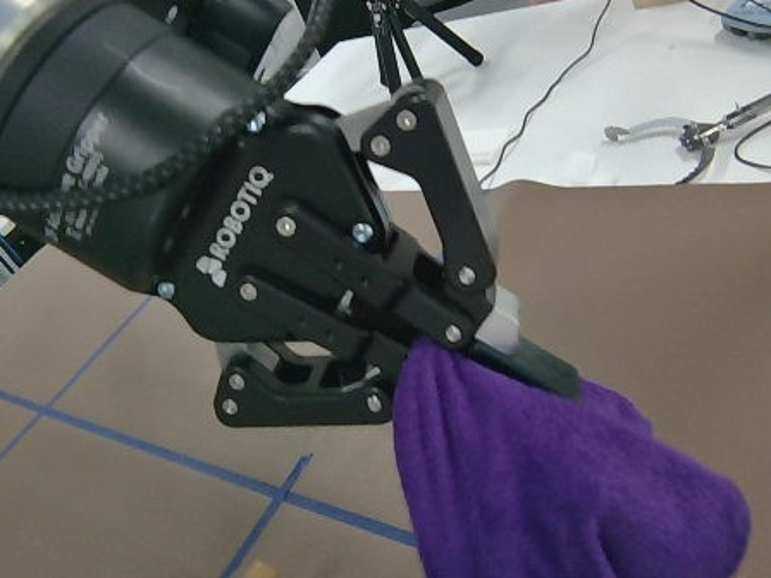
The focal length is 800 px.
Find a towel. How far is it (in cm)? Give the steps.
Location: (551, 508)
Opposite edges: (403, 486), (735, 486)
Apparent size = 735 - 403 = 332 px
Actual size: about 9.0 cm
Depth = focal length * actual size / apparent size = 800 * 9.0 / 332 = 21.7 cm
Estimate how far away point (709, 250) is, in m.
0.661
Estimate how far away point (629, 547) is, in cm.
20.3
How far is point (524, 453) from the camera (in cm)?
21.5
